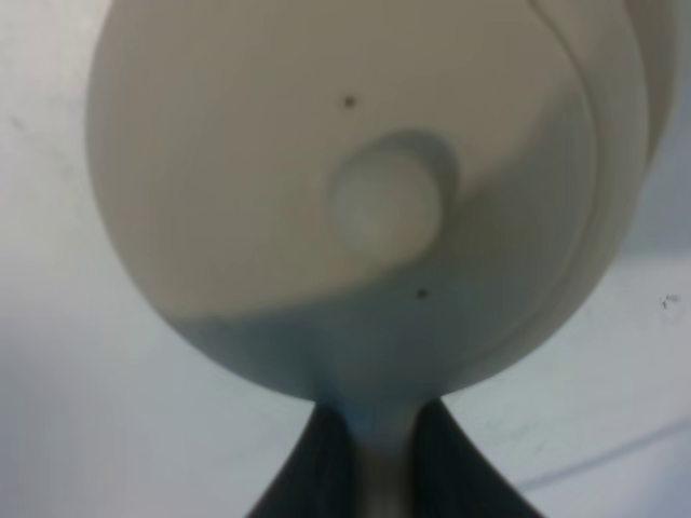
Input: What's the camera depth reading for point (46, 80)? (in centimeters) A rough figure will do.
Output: 15
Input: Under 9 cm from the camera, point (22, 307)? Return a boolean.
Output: false
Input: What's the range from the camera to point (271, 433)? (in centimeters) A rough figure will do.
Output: 21
